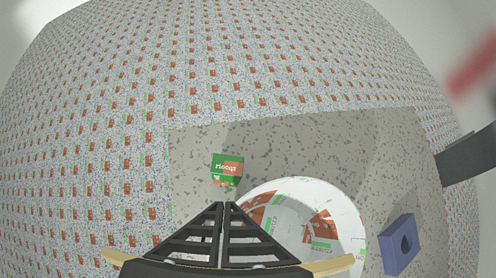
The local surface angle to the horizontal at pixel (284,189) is 79 degrees.
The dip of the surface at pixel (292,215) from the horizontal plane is 0 degrees.
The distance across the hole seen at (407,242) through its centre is 49 millimeters.
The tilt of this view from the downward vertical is 25 degrees.
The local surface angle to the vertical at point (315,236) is 22 degrees.
